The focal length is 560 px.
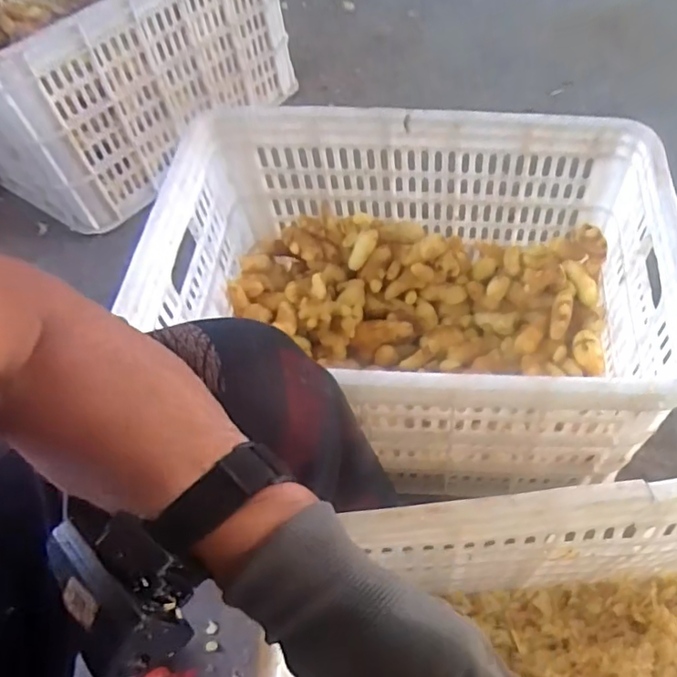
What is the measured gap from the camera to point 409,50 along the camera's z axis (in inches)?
45.55

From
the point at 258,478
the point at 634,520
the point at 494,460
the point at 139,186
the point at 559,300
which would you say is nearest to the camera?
the point at 258,478

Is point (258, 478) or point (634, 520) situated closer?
point (258, 478)

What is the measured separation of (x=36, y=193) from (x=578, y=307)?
896mm

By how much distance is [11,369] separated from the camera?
269 mm

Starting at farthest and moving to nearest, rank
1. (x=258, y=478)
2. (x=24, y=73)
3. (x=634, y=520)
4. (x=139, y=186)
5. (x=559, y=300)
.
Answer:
1. (x=139, y=186)
2. (x=24, y=73)
3. (x=559, y=300)
4. (x=634, y=520)
5. (x=258, y=478)

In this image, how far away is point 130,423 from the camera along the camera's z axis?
0.261m

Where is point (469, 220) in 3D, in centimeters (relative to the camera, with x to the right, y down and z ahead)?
(18.2, -15.6, 75.9)

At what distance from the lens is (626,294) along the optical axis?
622 millimetres

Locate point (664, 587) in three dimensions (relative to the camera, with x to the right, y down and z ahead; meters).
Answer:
(0.367, 0.280, 0.551)

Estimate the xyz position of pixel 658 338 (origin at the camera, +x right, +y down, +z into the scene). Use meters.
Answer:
(0.322, -0.001, 0.518)

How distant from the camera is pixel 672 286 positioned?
1.625ft

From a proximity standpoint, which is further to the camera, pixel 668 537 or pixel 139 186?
pixel 139 186

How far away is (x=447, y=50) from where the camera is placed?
114.3 centimetres

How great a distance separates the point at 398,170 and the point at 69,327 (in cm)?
52.0

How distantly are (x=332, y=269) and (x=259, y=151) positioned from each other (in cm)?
16.4

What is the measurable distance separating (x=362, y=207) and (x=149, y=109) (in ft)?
1.379

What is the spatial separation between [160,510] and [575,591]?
20.11 inches

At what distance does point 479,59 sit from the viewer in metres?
1.117

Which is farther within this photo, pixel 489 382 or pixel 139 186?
pixel 139 186

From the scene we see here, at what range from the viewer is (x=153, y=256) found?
57.8 cm

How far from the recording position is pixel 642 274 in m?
0.583

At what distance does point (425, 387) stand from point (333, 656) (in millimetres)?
261
